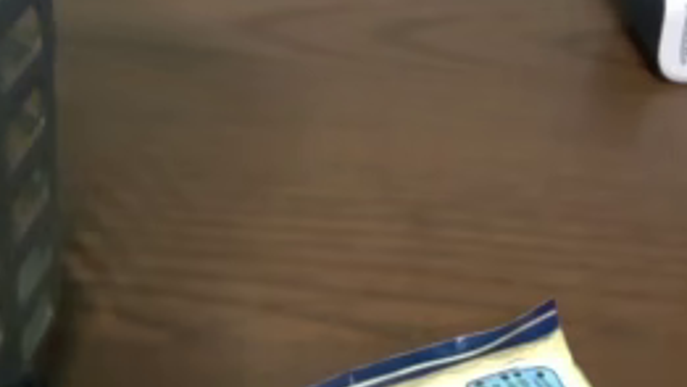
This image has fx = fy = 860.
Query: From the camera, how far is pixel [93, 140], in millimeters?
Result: 416
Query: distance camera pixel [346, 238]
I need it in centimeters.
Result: 36.9
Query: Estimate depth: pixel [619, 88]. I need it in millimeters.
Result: 475
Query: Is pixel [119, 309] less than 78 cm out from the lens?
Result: Yes.
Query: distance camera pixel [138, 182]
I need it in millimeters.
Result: 393
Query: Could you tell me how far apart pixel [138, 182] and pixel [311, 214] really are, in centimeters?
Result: 7.8
